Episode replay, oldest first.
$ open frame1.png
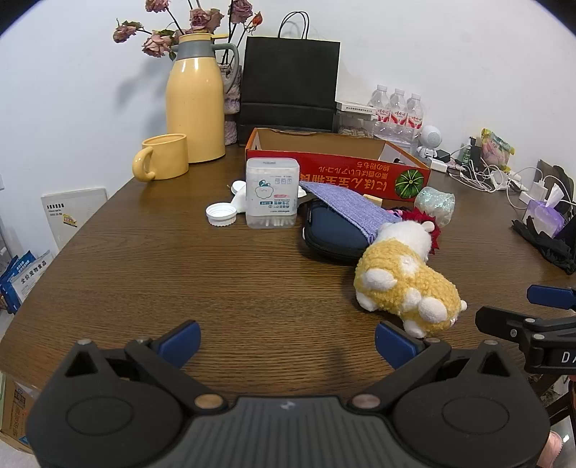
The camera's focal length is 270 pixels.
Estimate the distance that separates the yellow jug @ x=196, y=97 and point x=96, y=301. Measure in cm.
As the crow flies, the yellow jug @ x=196, y=97 to point x=96, y=301 is 45.5 cm.
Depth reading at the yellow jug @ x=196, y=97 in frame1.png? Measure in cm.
The camera is separated from the yellow jug @ x=196, y=97 in frame1.png by 46.0 cm.
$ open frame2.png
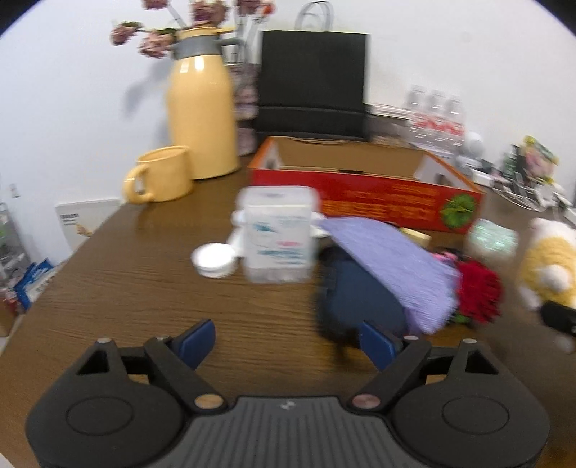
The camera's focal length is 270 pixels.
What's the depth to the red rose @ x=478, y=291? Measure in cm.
The camera's distance to the red rose @ x=478, y=291 comes out to 18.5 cm.
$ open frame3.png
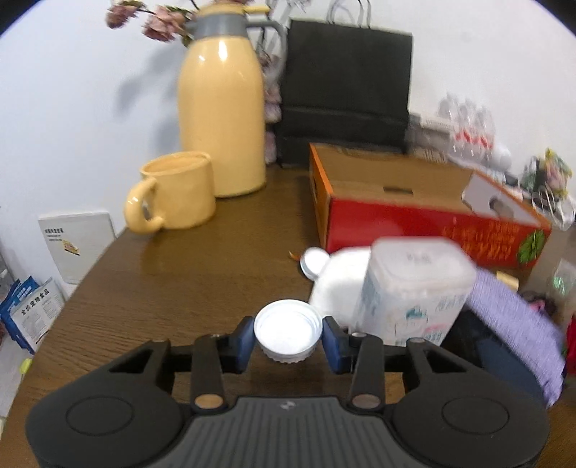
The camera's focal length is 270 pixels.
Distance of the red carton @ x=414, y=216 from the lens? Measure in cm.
The estimated depth of the red carton @ x=414, y=216 from the camera is 22.9 cm.
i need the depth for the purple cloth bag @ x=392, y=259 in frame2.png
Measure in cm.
The range from the camera to the purple cloth bag @ x=392, y=259 in frame2.png is 22.5 cm.
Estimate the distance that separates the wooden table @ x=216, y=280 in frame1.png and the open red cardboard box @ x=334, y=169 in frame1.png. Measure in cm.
The wooden table @ x=216, y=280 in frame1.png and the open red cardboard box @ x=334, y=169 in frame1.png are 27.1 cm apart.
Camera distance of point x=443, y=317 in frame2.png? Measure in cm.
The camera's distance to point x=443, y=317 in frame2.png comes out to 18.5 cm.
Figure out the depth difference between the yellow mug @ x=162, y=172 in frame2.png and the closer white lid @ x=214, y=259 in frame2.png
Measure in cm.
Seen from the camera, the yellow mug @ x=162, y=172 in frame2.png lies further off than the white lid @ x=214, y=259 in frame2.png by about 12.5 cm.
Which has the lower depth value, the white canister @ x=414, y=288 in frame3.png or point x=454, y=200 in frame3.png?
Weighing the white canister @ x=414, y=288 in frame3.png against point x=454, y=200 in frame3.png for camera distance, the nearer is the white canister @ x=414, y=288 in frame3.png.
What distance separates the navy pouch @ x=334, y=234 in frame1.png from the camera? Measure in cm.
The estimated depth of the navy pouch @ x=334, y=234 in frame1.png from the camera is 27.4 cm.
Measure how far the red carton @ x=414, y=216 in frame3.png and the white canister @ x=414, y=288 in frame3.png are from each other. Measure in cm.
The white canister @ x=414, y=288 in frame3.png lies at a distance from the red carton @ x=414, y=216 in frame3.png of about 13.2 cm.
